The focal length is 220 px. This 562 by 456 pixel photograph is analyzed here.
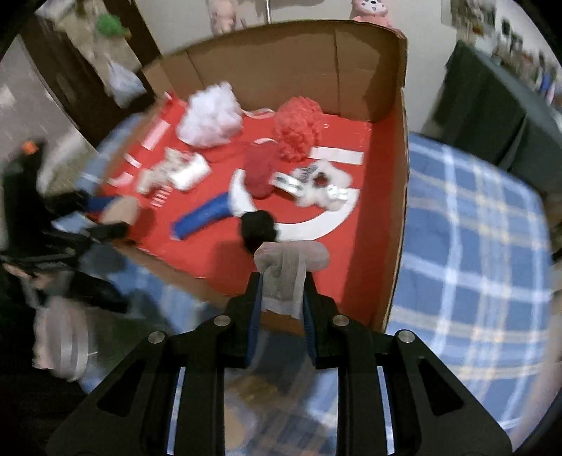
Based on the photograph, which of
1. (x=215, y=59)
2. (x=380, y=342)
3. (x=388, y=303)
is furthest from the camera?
(x=215, y=59)

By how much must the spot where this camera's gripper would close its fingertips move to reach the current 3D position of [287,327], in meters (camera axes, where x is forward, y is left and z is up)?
(0.001, -0.004, -0.031)

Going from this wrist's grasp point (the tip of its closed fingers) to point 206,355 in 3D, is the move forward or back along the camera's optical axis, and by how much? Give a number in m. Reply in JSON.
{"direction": "back", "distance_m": 0.073}

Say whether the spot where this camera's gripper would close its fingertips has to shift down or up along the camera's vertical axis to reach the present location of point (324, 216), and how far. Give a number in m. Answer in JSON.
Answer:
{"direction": "up", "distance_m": 0.043}

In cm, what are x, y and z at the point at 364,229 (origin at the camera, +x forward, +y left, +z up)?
(18.2, -7.5, -0.5)

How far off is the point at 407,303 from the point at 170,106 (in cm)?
43.2

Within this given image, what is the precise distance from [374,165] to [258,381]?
0.23 meters

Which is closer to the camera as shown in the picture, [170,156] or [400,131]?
[400,131]

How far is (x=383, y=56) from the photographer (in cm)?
16.0

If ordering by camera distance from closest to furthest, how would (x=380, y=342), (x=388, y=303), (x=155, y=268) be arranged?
1. (x=380, y=342)
2. (x=388, y=303)
3. (x=155, y=268)

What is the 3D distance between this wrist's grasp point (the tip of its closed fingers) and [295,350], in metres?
0.07

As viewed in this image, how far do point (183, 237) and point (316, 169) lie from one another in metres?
0.16

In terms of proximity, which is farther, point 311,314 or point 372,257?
point 372,257

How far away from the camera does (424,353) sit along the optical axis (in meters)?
0.05

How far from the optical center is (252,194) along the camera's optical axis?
21.6 cm

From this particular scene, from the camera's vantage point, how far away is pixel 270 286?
0.389ft

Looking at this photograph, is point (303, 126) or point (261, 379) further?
point (303, 126)

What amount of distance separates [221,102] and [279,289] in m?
0.23

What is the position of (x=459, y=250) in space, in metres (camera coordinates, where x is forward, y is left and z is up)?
(0.155, -0.174, -0.026)

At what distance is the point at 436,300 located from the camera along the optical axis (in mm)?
143

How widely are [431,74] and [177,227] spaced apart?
4.094 feet

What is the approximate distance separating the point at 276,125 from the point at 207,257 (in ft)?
0.52

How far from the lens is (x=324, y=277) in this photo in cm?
17.4

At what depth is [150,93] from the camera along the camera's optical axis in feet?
3.73

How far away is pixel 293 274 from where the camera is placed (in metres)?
0.12

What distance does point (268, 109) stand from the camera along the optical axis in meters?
0.29

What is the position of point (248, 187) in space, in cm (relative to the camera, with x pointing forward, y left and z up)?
(21.5, 3.1, 3.6)
